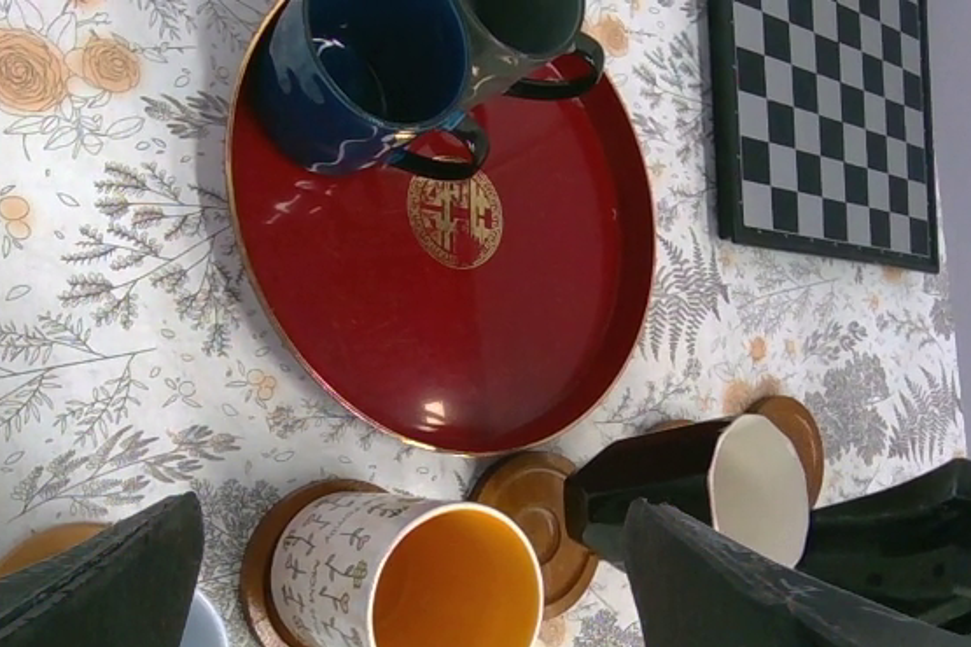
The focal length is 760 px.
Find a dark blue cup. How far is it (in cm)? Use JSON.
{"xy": [363, 60], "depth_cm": 42.8}
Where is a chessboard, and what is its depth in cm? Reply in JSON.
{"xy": [821, 79], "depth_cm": 64.3}
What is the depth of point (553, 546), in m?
0.496
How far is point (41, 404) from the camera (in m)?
0.349
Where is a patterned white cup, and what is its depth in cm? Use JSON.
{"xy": [368, 595], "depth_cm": 29.1}
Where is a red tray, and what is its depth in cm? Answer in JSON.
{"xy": [466, 331], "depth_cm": 46.6}
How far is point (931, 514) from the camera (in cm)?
33.7
